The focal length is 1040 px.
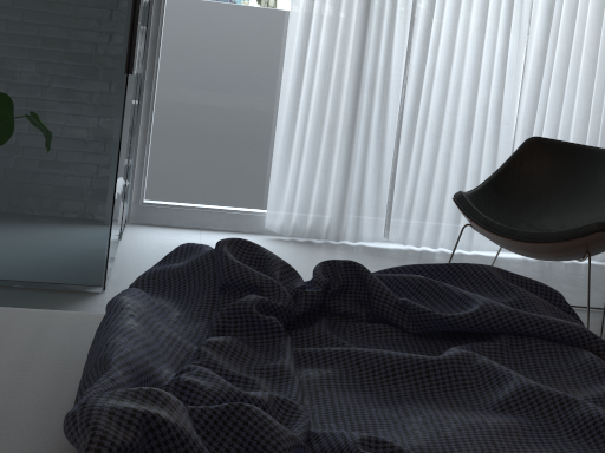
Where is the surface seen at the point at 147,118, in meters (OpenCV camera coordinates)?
(-0.75, -0.53, 5.16)

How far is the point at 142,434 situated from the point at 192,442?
7 cm

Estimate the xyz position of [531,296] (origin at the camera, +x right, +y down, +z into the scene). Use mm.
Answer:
(481, 149, 2197)

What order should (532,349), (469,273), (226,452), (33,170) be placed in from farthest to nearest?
(33,170)
(469,273)
(532,349)
(226,452)

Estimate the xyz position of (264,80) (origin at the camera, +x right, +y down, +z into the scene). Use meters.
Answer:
(-0.19, -0.73, 5.22)

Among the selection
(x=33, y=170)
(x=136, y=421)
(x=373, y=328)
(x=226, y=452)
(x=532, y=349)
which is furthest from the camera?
(x=33, y=170)

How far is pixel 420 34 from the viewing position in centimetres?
515

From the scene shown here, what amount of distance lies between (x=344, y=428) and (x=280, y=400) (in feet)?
0.41

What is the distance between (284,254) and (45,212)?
1.31 metres

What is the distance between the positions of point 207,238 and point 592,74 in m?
2.11

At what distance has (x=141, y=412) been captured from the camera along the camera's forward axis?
126 centimetres

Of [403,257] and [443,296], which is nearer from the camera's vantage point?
[443,296]

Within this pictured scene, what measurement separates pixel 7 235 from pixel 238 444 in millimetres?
2752

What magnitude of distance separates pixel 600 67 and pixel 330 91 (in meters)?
1.43

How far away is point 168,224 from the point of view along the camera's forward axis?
5.29m

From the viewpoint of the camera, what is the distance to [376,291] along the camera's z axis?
2.14 m

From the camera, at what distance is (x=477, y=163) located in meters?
5.29

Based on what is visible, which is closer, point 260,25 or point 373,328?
point 373,328

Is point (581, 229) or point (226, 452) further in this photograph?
point (581, 229)

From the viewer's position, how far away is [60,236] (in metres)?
4.03

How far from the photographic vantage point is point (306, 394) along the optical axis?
185 centimetres

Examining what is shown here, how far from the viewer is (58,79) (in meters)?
3.90

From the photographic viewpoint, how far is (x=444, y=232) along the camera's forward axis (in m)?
5.39
